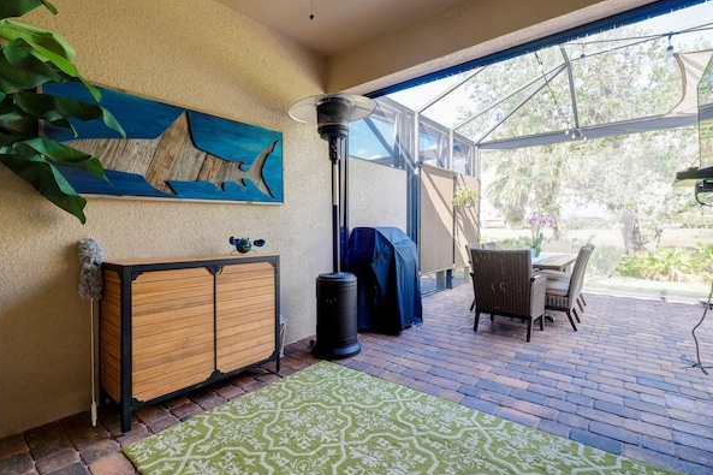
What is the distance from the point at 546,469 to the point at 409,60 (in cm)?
307

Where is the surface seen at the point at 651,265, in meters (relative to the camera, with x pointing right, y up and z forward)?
(5.63, -0.53, 6.09)

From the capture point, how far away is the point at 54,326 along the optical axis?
193 centimetres

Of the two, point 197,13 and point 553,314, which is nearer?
point 197,13

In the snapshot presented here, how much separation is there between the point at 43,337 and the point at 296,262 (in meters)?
1.89

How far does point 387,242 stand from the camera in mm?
3580

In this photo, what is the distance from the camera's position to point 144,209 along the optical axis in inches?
88.5

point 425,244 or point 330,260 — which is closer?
point 330,260

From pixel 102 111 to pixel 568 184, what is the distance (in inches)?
329

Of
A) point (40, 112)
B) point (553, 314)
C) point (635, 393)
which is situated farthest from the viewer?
point (553, 314)

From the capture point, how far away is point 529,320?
3.26 m

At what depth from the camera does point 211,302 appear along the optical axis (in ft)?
7.09

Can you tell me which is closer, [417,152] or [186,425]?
[186,425]

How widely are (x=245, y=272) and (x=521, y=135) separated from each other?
593 cm

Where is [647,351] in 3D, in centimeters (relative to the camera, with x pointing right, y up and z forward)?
(271, -106, 297)

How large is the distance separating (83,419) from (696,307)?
7.02 metres

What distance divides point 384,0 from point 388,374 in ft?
9.94

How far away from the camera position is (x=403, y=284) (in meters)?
3.64

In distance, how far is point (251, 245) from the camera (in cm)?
269

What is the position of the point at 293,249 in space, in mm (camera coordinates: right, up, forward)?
(-639, -123, 3260)

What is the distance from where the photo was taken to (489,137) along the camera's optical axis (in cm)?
646

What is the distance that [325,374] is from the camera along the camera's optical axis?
2.53m

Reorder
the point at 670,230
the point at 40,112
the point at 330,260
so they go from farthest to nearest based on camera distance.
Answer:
the point at 670,230 → the point at 330,260 → the point at 40,112
